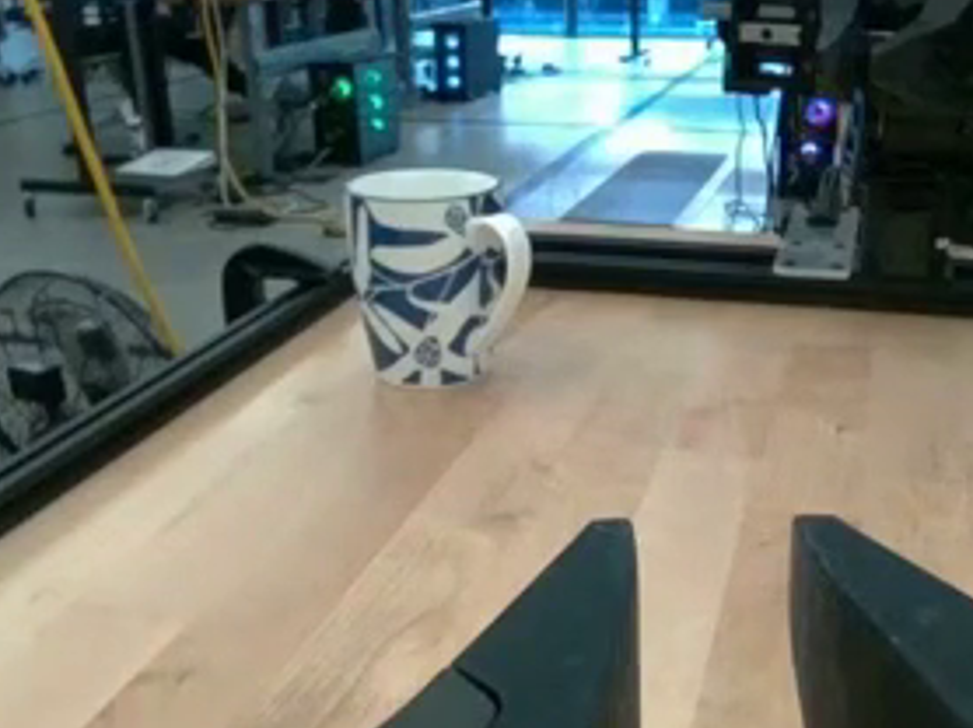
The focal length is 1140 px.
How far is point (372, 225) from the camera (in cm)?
59.3
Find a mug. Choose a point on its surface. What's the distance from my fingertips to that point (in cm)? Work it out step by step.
Where the fingertips would meet: pixel (705, 553), depth ≈ 11.0 cm
Mug: pixel (439, 250), depth ≈ 59.2 cm
Ahead = object depth - fingertip depth = 59.2 - 11.0 = 48.2 cm
Right of the fingertips ≈ -9.4 cm
Down from the fingertips ≈ -7.4 cm
Total distance = sqrt(ahead^2 + right^2 + down^2) = sqrt(48.2^2 + (-9.4)^2 + (-7.4)^2) = 49.7 cm
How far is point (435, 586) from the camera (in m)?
0.437
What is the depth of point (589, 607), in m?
0.085
